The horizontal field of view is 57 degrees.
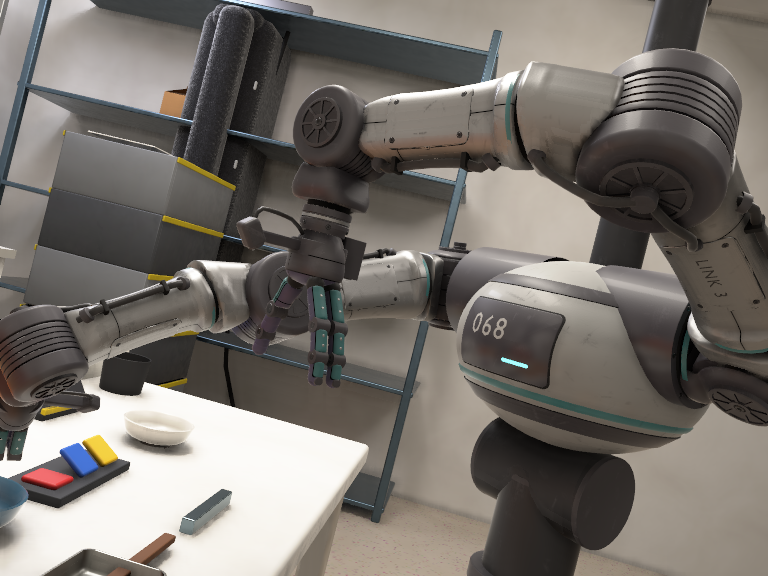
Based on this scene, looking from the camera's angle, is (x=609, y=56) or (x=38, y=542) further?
(x=609, y=56)

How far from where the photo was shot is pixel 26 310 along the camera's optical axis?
0.56 meters

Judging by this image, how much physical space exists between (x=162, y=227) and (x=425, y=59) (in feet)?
5.44

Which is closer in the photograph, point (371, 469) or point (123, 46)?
point (371, 469)

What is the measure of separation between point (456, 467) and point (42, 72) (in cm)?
323.3

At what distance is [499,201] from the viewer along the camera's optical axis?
3.71m

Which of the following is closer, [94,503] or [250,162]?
[94,503]

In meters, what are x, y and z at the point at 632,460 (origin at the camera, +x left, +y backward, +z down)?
(-1.273, -3.586, 0.884)

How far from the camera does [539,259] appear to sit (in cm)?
71.8

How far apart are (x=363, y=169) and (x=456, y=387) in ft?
10.71

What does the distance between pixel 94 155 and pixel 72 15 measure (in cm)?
193.7

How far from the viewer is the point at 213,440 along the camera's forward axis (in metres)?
1.21

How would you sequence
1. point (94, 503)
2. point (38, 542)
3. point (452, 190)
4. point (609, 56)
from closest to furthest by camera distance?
point (38, 542)
point (94, 503)
point (452, 190)
point (609, 56)

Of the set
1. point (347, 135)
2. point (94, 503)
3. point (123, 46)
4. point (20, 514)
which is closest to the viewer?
point (347, 135)

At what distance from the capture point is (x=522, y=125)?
41.7 cm

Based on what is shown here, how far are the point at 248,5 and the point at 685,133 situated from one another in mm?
3370

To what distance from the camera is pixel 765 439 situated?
3512mm

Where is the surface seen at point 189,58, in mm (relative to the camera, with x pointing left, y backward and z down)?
(1093, -3935, -1290)

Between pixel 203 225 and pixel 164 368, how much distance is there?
24.16 inches

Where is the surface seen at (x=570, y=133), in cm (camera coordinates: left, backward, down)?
(-10.9, -40.9, -9.0)

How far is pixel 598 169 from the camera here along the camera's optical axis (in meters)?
0.41

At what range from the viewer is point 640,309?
592mm

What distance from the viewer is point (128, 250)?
8.407 feet
